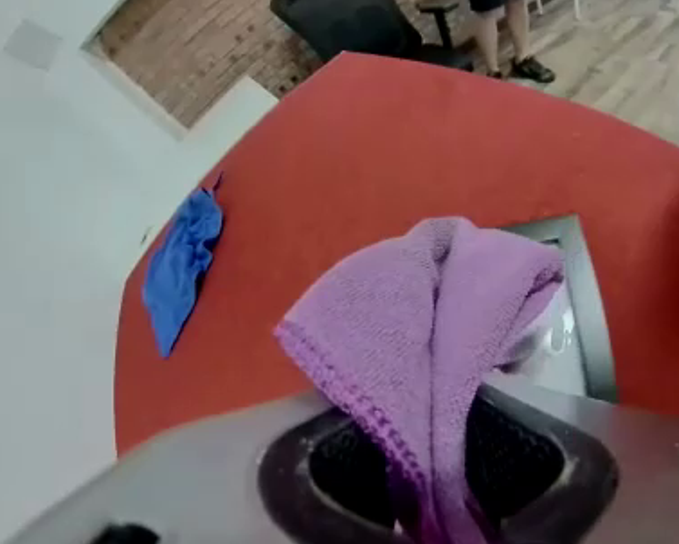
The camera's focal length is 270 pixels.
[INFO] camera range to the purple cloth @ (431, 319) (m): 0.094
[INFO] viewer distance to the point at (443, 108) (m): 0.243
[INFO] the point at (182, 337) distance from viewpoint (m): 0.365
